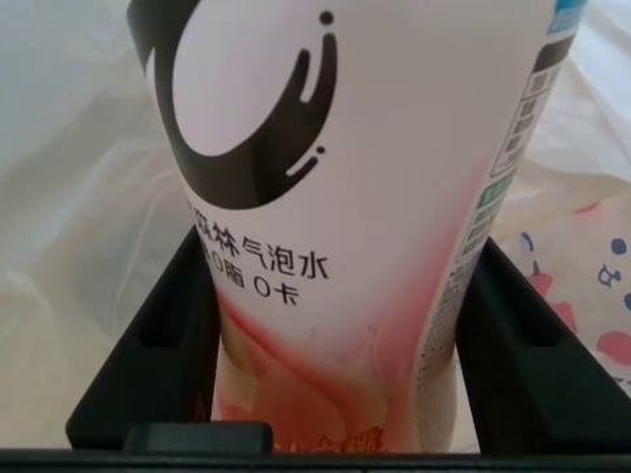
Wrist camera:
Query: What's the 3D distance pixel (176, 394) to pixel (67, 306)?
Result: Around 0.071 meters, point to point.
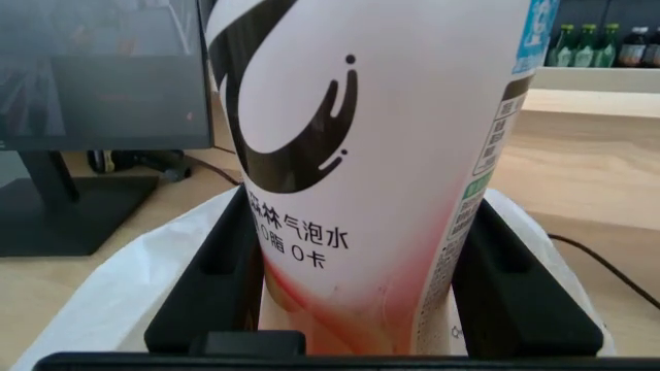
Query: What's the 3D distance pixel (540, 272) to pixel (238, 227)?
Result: Around 0.077 meters, point to point.
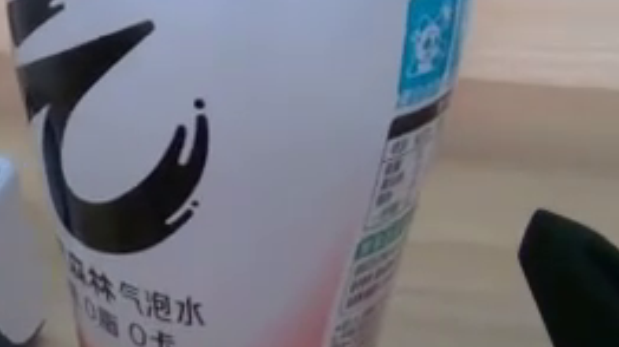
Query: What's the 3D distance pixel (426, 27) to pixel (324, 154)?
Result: Around 0.019 meters, point to point.
